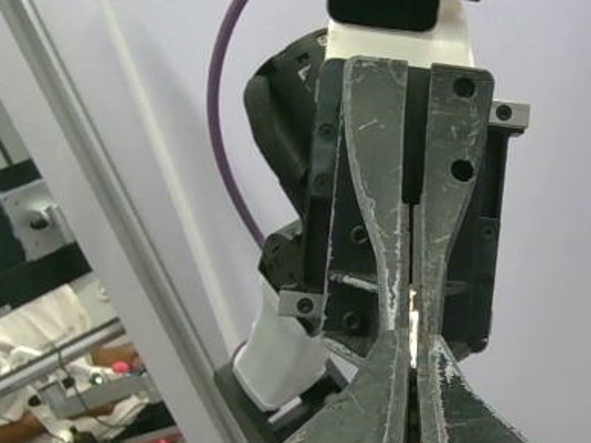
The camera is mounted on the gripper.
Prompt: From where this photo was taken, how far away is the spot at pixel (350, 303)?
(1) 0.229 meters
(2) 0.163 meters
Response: 1

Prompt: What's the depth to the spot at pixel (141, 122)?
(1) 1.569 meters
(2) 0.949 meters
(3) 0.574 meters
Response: 2

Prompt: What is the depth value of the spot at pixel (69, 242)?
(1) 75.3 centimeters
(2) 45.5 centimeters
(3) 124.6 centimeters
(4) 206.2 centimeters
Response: 3

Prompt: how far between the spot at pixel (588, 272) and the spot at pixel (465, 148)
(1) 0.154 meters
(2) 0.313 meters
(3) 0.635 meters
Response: 3

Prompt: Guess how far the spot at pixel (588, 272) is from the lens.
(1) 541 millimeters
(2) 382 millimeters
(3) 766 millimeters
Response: 3

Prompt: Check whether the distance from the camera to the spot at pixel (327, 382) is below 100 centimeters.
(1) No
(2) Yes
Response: 2

